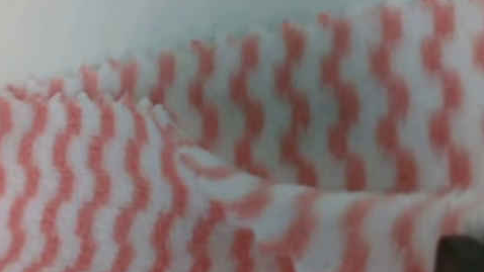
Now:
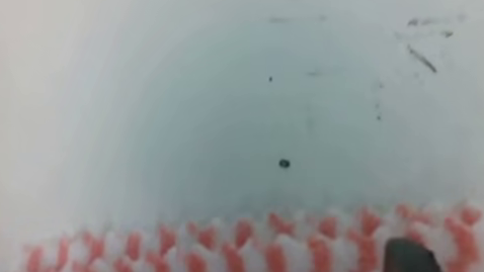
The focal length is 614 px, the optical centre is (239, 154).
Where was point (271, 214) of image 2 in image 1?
[194, 41]
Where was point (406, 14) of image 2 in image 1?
out of view
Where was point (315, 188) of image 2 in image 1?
[237, 10]
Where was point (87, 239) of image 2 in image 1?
[10, 88]
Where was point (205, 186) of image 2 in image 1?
[126, 22]
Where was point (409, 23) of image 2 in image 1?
out of view
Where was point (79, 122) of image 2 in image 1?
out of view
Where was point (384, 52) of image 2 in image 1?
out of view
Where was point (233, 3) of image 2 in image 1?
out of view
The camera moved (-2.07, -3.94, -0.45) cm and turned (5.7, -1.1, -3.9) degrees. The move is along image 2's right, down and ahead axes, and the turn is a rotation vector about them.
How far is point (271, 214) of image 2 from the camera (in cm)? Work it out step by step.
Same point in image 1: (194, 41)
Lens distortion: small
Corrected for the turn = (194, 41) rotated by (-5.7, 1.1, 3.9) degrees = (212, 101)
Shift in y = 101 - 214 = -113 px
Pixels from centre = 101 - 154 = -53 px
Depth = (focal length · move down - pixels from centre · move ahead) / shift = (614 · (-3.94) - (-53) · (-0.45)) / (-113) = (-2419.16 - 23.85) / (-113) = -2443.01 / (-113) = 21.6 cm
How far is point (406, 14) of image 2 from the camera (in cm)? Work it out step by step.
Same point in image 1: out of view, so can't triangulate
Estimated depth ≈ 22.3 cm
